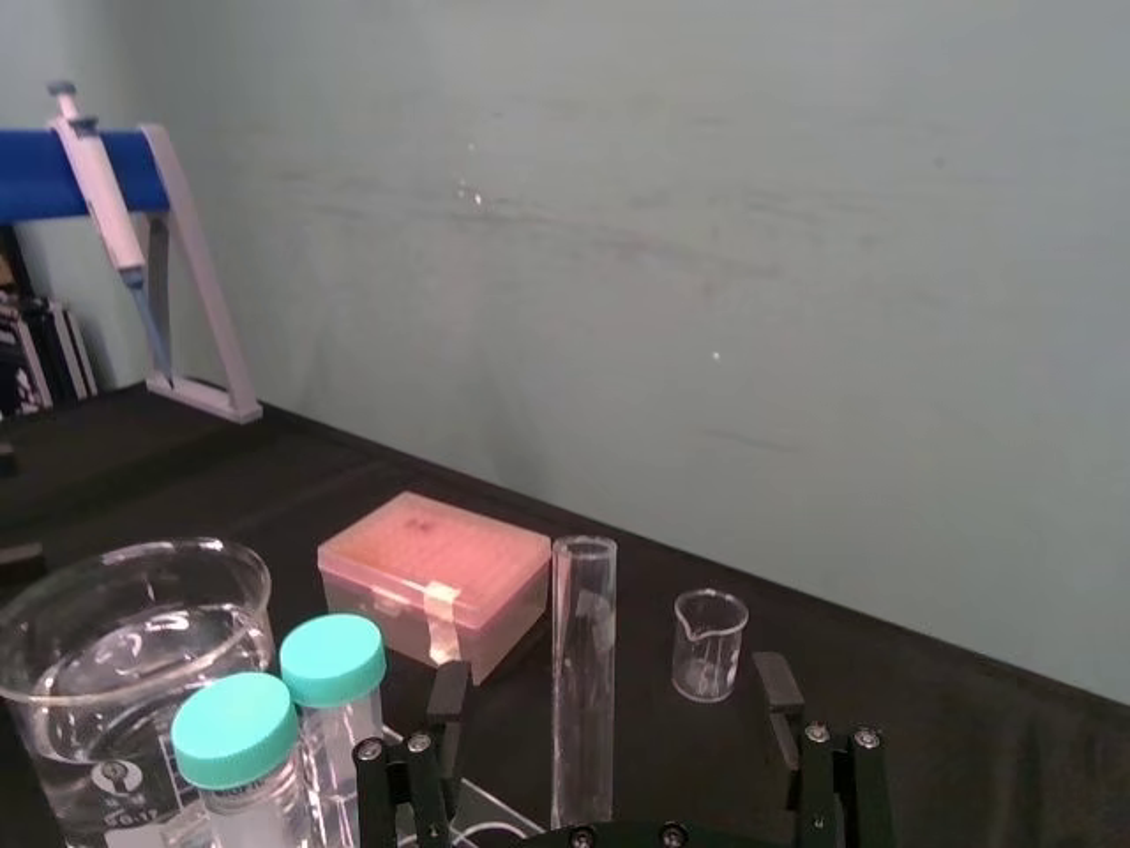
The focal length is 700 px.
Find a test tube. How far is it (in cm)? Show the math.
Pixel: (583, 557)
Edge pixels: (554, 682), (614, 683)
Size in pixels = √((614 - 554)² + (683 - 682)²) = 60 px
True size ≈ 1.7 cm
Distance from the camera = focal length × true size / size in pixels = 700 × 1.7 / 60 = 19.8 cm
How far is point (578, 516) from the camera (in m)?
0.558
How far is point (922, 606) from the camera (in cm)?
72.6
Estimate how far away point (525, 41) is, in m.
0.741
